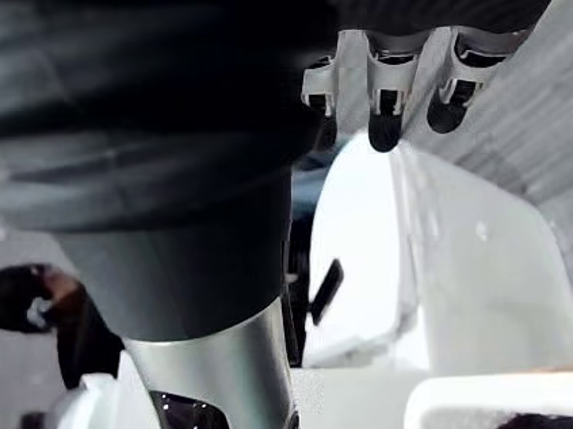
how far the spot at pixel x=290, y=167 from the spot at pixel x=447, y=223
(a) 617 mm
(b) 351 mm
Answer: (a) 617 mm
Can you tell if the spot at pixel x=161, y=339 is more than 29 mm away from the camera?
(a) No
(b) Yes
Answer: (b) Yes
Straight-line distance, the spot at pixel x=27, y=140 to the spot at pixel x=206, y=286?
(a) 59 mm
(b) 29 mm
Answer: (b) 29 mm
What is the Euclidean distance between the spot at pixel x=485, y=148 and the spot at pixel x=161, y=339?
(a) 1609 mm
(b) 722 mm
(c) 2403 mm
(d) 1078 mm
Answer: (d) 1078 mm
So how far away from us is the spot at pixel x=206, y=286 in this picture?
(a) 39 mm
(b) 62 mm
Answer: (b) 62 mm
